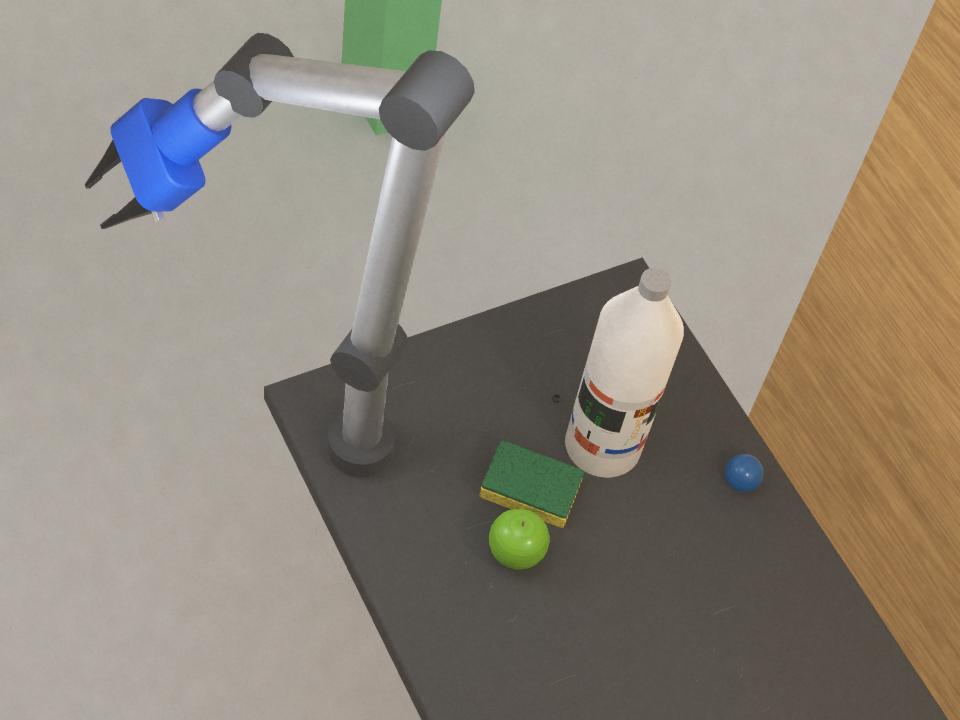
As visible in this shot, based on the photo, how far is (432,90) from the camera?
52.30 inches

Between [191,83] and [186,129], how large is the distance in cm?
163.9

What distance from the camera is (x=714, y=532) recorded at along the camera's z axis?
183.2 cm

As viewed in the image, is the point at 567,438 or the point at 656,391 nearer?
the point at 656,391

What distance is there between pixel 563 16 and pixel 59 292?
120.7 centimetres

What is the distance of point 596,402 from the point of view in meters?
1.753

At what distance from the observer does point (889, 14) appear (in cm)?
353.7

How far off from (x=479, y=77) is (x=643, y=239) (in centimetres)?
49.6

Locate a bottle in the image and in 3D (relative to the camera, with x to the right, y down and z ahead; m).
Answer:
[624,377], at (0.148, 0.018, 1.694)

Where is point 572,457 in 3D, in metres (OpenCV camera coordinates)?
(0.104, 0.110, 1.861)

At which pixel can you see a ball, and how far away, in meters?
[744, 473], 1.834 meters

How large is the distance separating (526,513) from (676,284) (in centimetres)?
137.6

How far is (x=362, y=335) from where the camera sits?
1.627 metres

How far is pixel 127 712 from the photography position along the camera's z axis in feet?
8.163

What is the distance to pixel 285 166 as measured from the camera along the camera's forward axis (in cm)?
312.1

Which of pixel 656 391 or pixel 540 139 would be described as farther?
pixel 540 139

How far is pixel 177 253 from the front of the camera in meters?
2.979

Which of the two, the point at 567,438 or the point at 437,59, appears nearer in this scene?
the point at 437,59

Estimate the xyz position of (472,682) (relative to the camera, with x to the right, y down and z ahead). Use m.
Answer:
(-0.008, 0.332, 1.702)
